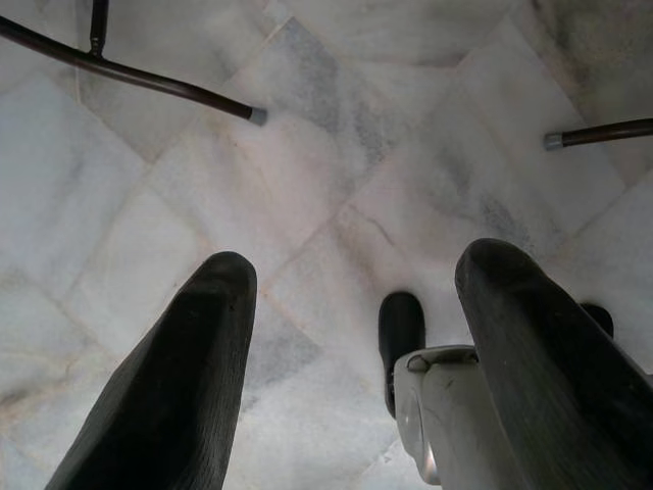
Q1. From where this photo was taken, how far away is the tiled floor @ 337,153? Tell me briefly.
A1. Around 65.4 cm.

Q2. What is the depth value of the point at 285,432? Tell me briefly.
A2. It's roughly 66.1 cm from the lens.

Q3. Camera distance of the point at 509,45? Tell me briefly.
A3. Roughly 63.5 cm.

Q4. dist the tiled floor @ 337,153 to the point at 285,432? Tell me briefly.
A4. Estimated: 44.9 cm.

